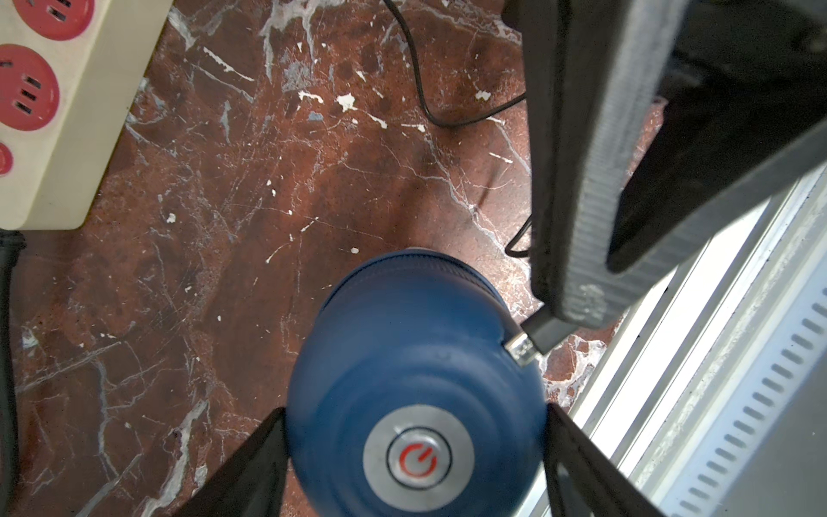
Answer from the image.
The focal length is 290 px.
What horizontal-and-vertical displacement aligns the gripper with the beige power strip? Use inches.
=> left: 6.1 inches; up: 4.3 inches
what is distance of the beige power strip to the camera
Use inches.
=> 5.8 inches
